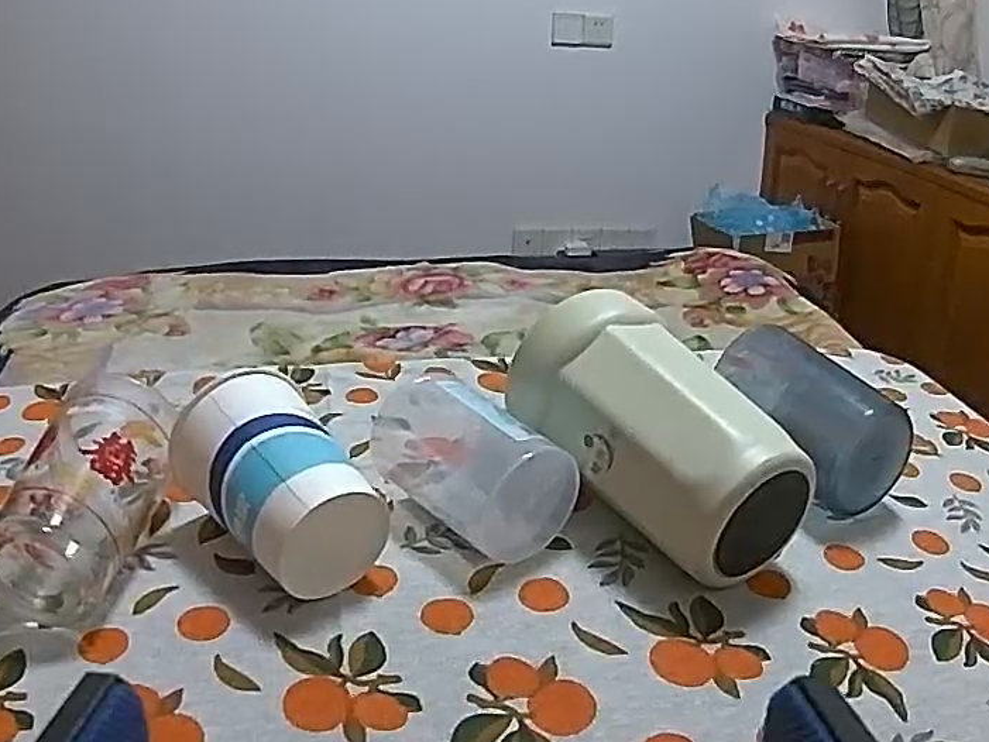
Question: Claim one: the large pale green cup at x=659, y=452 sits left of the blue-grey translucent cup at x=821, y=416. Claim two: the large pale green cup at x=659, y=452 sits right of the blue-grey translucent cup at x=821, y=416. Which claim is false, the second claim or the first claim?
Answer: The second claim.

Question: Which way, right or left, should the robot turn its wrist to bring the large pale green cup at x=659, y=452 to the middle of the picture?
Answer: Right.

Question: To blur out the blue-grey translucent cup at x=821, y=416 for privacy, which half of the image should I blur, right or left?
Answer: Right.

